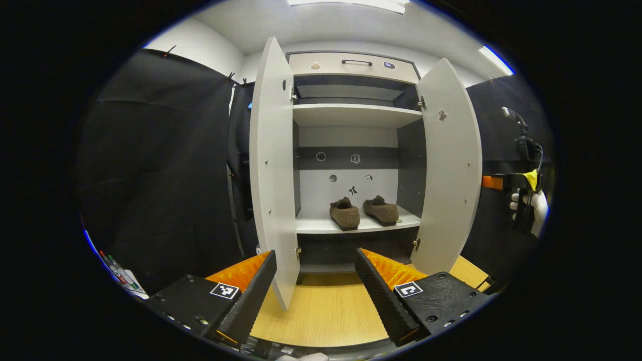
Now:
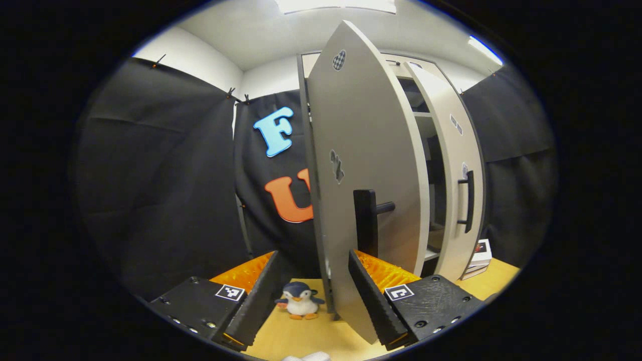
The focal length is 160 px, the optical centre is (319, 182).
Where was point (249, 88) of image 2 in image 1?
[248, 72]
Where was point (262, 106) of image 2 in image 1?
hidden
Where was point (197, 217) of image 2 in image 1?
[192, 184]
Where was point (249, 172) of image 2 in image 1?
[240, 145]
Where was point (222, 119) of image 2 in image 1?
[221, 100]
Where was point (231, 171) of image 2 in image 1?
[224, 145]
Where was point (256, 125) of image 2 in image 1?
[250, 105]
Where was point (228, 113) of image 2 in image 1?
[227, 94]
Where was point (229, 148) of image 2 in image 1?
[225, 125]
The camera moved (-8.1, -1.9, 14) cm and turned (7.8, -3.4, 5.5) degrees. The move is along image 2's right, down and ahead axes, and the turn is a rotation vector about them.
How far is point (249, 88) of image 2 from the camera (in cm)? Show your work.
In image 1: (248, 72)
Lens distortion: too large to triangulate
Depth ≈ 136.6 cm
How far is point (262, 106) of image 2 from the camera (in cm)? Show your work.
In image 1: hidden, so can't triangulate
Depth ≈ 98.0 cm
